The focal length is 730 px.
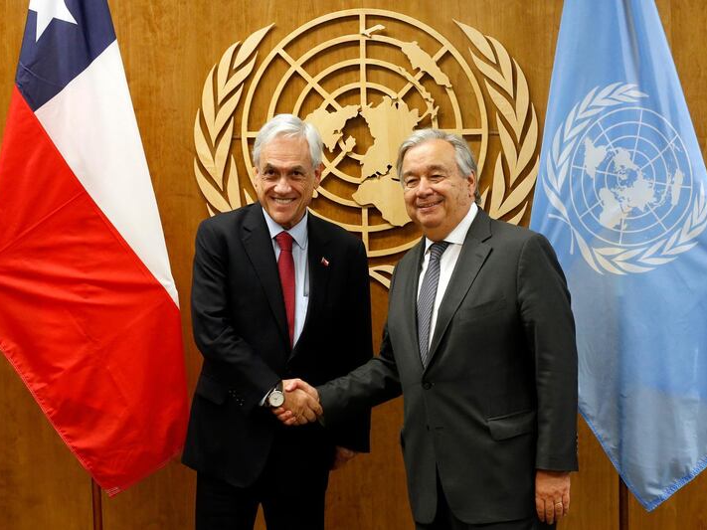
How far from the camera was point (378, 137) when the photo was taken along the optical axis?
266 centimetres

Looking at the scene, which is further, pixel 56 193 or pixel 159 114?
pixel 159 114

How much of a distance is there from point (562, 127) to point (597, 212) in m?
0.29

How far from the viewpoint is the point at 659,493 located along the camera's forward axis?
85.8 inches

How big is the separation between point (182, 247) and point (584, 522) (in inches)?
72.4

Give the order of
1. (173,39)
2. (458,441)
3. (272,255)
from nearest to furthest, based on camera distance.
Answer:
(458,441), (272,255), (173,39)

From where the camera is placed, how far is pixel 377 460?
9.05ft

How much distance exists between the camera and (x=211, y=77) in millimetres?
2680

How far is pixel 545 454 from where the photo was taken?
5.51 ft

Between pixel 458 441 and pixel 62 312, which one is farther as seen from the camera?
pixel 62 312

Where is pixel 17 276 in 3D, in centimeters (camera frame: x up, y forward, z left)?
(-4, 223, 103)

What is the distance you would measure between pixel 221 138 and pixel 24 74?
695 millimetres

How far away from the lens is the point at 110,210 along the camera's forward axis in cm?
231

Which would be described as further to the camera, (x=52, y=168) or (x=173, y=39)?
(x=173, y=39)

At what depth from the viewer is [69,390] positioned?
7.32ft

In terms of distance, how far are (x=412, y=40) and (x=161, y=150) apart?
102 centimetres

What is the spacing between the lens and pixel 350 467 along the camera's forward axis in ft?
9.07

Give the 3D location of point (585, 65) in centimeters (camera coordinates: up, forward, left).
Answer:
(63, 229, -73)

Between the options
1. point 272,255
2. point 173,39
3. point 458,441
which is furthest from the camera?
point 173,39

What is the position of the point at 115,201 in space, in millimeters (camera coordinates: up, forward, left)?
(202, 2311, 753)

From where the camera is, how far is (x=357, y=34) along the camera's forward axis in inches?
106

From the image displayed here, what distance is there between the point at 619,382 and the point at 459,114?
1.10m

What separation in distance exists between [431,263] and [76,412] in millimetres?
1193
